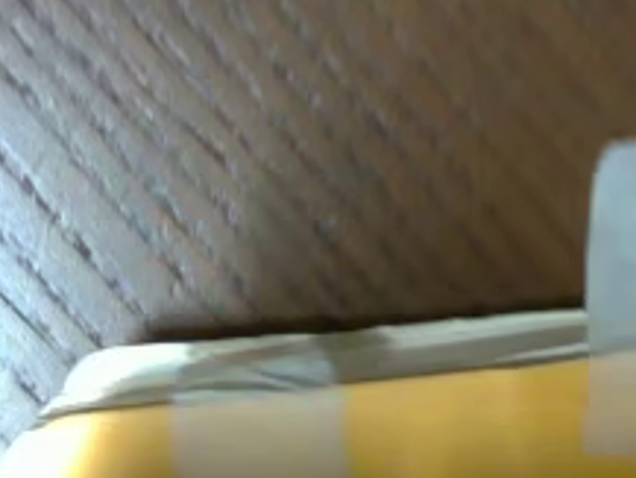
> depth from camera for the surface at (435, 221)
Roughly 4.1 in
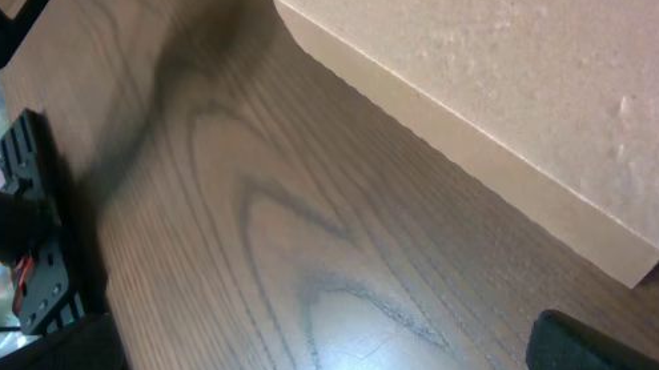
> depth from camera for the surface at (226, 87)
Roughly 14.9 in
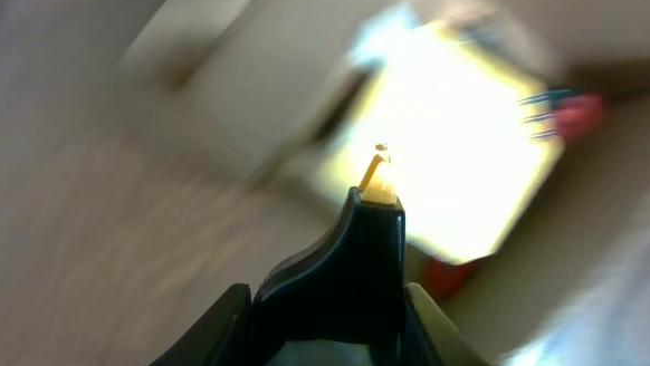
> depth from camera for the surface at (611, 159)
Roughly 9.7 in
